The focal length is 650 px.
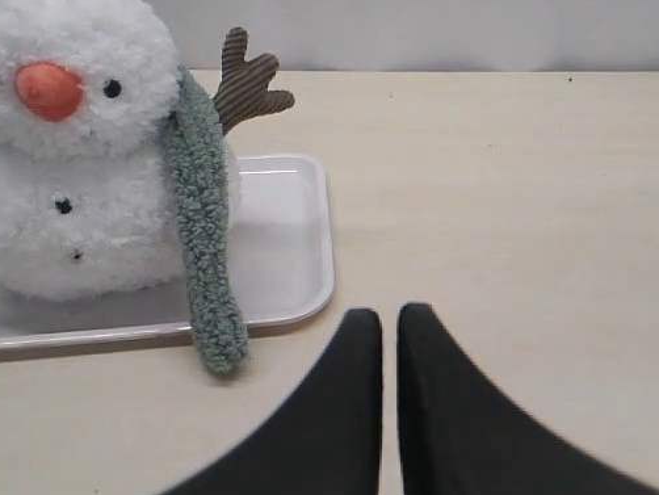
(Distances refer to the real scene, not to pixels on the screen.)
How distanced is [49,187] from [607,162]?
41.7 cm

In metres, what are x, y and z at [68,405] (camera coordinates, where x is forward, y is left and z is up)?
(0.353, 0.135, -0.081)

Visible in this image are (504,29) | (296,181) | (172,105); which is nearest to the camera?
(172,105)

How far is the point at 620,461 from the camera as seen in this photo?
314 mm

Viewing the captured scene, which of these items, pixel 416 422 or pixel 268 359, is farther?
pixel 268 359

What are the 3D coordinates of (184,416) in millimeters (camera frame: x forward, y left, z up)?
(344, 74, -86)

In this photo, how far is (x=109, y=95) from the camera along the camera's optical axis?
325mm

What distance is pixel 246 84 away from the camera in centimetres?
38.3

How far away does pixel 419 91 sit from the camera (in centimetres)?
64.3

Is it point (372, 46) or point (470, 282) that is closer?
point (470, 282)

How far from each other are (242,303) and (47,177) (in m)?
0.132

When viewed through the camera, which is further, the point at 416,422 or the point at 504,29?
the point at 504,29

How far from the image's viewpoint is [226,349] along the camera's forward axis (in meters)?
0.352

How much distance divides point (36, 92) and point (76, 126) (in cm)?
2.6

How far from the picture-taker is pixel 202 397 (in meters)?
0.354

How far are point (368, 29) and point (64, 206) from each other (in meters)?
0.416

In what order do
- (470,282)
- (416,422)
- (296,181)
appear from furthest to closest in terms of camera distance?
1. (296,181)
2. (470,282)
3. (416,422)

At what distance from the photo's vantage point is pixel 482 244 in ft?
1.463

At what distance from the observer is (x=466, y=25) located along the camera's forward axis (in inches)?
25.54

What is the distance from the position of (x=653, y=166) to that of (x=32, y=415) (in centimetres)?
47.2

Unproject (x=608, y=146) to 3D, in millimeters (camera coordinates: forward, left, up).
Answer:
(545, -240, 87)

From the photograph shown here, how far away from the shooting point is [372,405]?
0.084m

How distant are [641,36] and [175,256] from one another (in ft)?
1.736
